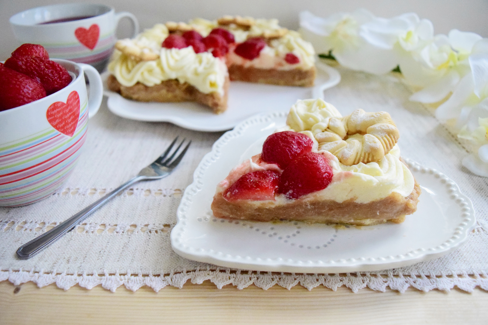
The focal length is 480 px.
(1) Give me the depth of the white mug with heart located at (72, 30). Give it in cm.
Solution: Around 42.7 centimetres
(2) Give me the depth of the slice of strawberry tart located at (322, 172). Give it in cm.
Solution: Around 29.1 centimetres
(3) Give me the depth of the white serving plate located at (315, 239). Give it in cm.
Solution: Around 29.6 centimetres
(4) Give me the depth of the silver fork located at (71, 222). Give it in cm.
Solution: Around 30.5 centimetres
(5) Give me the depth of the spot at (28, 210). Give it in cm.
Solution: Around 31.9 centimetres
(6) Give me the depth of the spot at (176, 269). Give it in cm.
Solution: Around 28.4 centimetres
